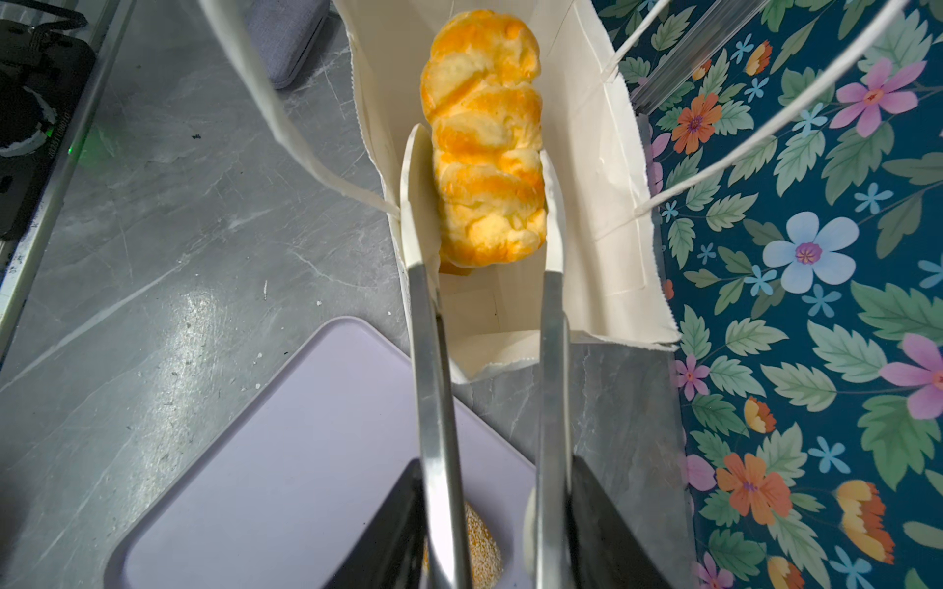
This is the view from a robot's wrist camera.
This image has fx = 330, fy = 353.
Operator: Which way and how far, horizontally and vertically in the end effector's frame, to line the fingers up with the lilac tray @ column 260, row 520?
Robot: left by 8.2 inches; down by 8.8 inches
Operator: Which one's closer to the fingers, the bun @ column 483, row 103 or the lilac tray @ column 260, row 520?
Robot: the bun
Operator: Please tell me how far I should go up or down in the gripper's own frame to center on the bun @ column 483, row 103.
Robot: up by 3.5 inches
